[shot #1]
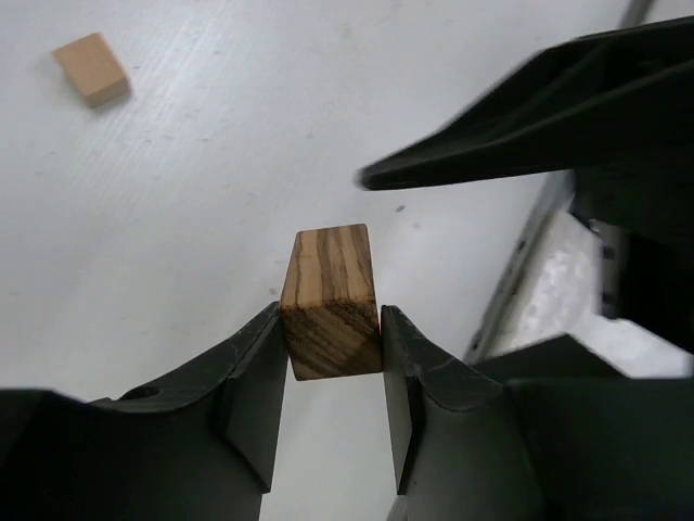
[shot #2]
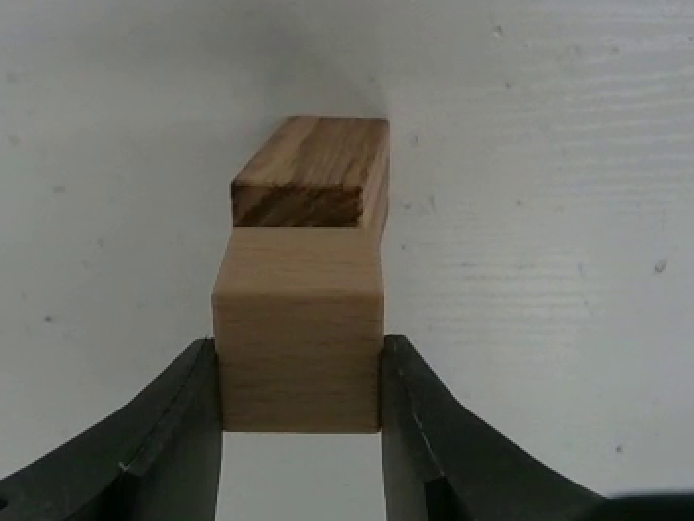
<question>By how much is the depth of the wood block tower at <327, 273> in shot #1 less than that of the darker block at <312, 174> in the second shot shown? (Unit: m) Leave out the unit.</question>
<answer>0.031</answer>
